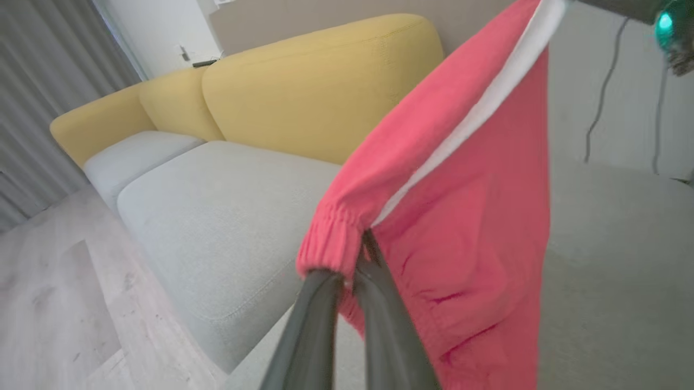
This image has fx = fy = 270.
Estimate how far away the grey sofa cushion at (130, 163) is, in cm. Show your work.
Actual size ≈ 55.5 cm
Edge pixels: (97, 191), (168, 132)
Size in the image = √((168 - 97)² + (191 - 132)²) = 92 px
Distance = focal length × actual size / size in the image = 270 × 55.5 / 92 = 162.9 cm
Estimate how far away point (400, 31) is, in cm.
63.3
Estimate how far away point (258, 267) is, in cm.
54.1
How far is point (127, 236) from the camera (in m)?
1.49
